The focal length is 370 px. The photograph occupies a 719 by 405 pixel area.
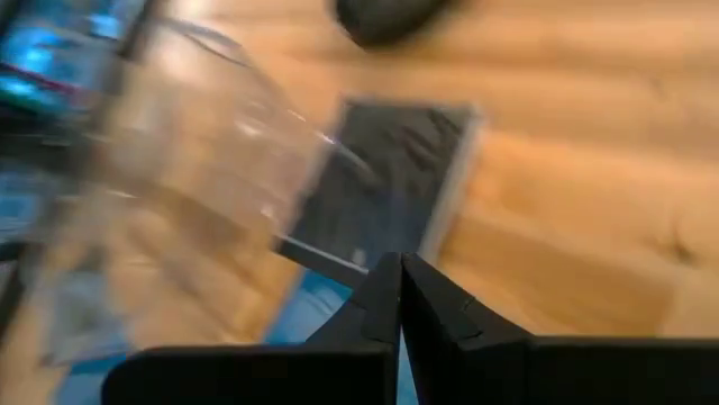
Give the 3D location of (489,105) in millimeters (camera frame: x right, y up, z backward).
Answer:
(84, 64, -237)

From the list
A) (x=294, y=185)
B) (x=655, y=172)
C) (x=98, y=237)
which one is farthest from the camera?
(x=98, y=237)

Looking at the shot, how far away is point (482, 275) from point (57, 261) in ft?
2.067

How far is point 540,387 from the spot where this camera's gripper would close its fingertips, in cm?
7.4

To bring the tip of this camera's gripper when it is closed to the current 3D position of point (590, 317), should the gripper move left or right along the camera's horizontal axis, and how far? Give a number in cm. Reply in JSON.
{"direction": "right", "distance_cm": 10.2}

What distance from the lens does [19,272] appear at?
0.591 metres

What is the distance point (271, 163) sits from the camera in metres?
0.340

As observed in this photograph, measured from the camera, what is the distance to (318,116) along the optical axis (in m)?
0.323

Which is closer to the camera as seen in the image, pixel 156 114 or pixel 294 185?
pixel 294 185

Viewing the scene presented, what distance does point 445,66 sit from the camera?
263mm

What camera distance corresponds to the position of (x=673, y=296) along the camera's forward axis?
163 millimetres

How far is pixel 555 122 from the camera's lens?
211mm

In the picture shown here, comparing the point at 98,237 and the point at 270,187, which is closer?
the point at 270,187

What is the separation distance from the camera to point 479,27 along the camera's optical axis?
256 millimetres

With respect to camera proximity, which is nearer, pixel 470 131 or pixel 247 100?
pixel 470 131

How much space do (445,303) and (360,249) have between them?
0.191 m

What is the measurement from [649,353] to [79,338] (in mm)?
581

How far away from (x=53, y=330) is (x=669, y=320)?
0.660m

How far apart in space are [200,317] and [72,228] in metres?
0.366

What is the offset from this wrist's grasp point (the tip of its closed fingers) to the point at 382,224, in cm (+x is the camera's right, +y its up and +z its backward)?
(0.5, 0.4, -14.7)

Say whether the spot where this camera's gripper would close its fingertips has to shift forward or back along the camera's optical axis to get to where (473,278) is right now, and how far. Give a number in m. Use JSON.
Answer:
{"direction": "forward", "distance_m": 0.104}

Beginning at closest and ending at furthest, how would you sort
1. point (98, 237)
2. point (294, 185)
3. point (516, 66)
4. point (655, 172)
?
point (655, 172) < point (516, 66) < point (294, 185) < point (98, 237)

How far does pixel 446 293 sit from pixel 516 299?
143 millimetres

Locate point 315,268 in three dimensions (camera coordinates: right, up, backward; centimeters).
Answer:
(-3.4, -4.9, -27.8)

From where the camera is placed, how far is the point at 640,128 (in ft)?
0.614

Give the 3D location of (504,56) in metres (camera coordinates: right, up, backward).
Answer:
(0.095, 0.097, -0.240)

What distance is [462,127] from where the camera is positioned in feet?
0.796
